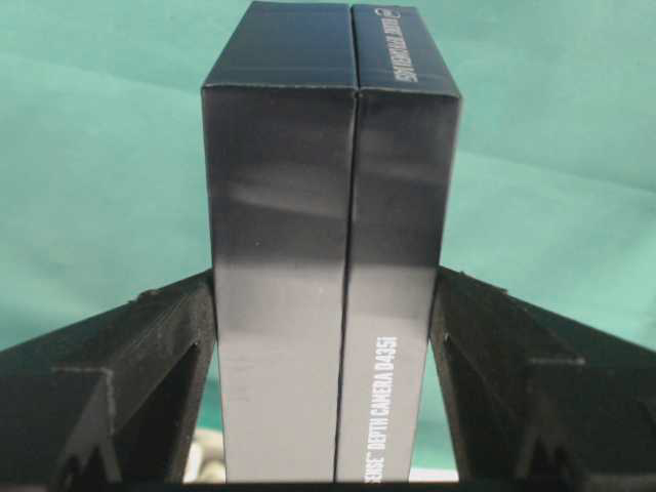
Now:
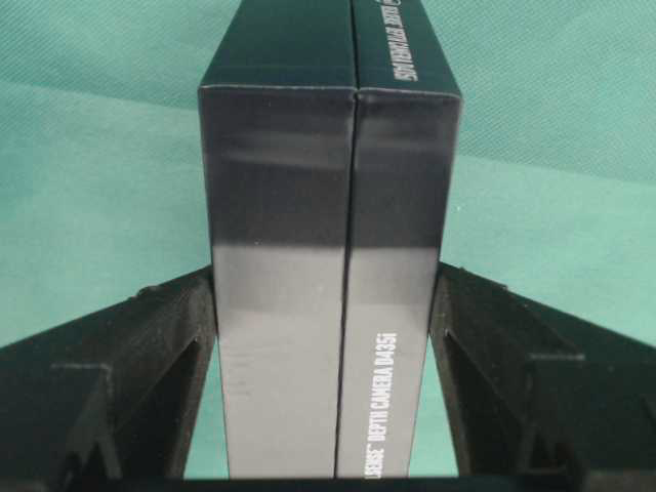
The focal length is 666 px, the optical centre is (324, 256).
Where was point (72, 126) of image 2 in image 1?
[169, 111]
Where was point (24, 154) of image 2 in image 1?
[136, 127]
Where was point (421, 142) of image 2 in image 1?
moved
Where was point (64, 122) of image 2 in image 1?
[164, 108]
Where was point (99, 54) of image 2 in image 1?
[192, 69]
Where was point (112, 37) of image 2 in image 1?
[200, 59]
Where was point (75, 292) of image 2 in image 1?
[156, 218]
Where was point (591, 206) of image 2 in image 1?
[475, 172]
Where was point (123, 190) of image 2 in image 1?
[196, 152]
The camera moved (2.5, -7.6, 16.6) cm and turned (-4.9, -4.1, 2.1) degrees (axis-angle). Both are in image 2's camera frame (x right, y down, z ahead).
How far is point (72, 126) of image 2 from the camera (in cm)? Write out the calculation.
Match in image 1: (169, 111)
Lens distortion: small
Without the rotation = (169, 111) rotated by (4.9, 4.1, -2.1) degrees = (209, 58)
Disparity in x = 209 - 72 = 137 px
Pixels from centre = 209 - 324 = -115 px
Depth = (focal length * move right - pixels from centre * move ahead) / disparity = (666 * 2.5 - (-115) * 16.6) / 137 = (1665 - (-1909)) / 137 = 3574 / 137 = 26.1 cm
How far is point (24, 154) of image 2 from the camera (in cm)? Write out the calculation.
Match in image 1: (136, 127)
Lens distortion: small
Without the rotation = (136, 127) rotated by (4.9, 4.1, -2.1) degrees = (178, 76)
Disparity in x = 178 - 24 = 154 px
Pixels from centre = 178 - 324 = -146 px
Depth = (focal length * move right - pixels from centre * move ahead) / disparity = (666 * 2.5 - (-146) * 16.6) / 154 = (1665 - (-2423.6)) / 154 = 4088.6 / 154 = 26.5 cm
